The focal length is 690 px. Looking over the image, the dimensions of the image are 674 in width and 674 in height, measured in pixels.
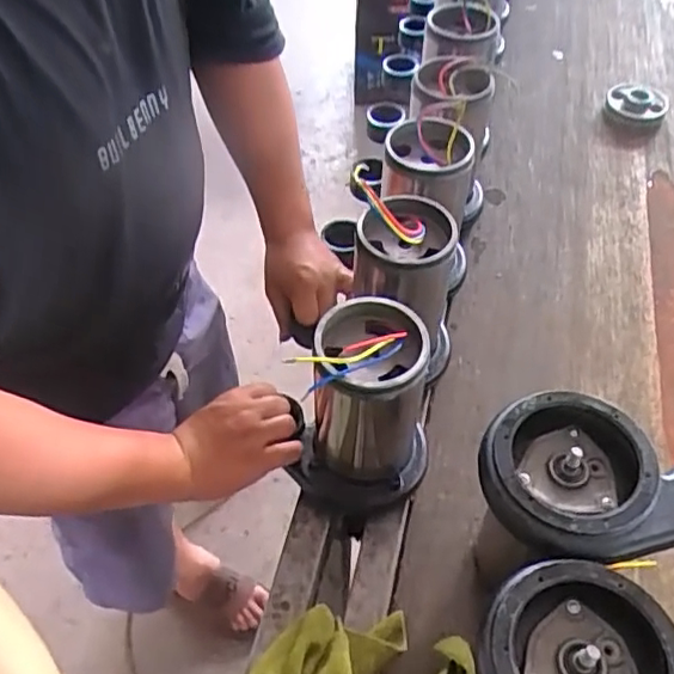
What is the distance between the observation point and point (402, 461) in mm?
633

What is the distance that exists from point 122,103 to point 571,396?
408mm

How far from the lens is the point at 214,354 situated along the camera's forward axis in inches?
41.97

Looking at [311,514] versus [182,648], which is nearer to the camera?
[311,514]

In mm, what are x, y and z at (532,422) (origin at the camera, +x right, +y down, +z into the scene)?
(143, 63, 504)

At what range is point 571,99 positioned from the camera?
113.3cm

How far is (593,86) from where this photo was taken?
1153mm

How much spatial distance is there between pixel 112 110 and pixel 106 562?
60.8cm

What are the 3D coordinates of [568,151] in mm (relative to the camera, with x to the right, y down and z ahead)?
(342, -275, 1019)

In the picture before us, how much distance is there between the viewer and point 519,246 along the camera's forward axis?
0.889 meters

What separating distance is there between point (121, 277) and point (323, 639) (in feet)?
1.115

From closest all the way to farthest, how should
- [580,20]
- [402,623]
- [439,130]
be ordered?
[402,623], [439,130], [580,20]

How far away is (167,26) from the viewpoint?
1.886 ft

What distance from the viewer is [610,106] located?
1088 mm

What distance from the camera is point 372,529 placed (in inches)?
24.81

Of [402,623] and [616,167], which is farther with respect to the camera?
[616,167]

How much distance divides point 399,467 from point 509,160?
578 millimetres

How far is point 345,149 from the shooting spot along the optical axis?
211.7 cm

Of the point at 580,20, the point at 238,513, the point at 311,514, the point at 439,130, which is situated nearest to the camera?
the point at 311,514

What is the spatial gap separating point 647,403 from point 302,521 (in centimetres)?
38.4

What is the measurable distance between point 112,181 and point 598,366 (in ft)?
1.762

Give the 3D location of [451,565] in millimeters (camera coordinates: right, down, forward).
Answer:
(103, 206, 620)

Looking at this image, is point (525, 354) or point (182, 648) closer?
point (525, 354)
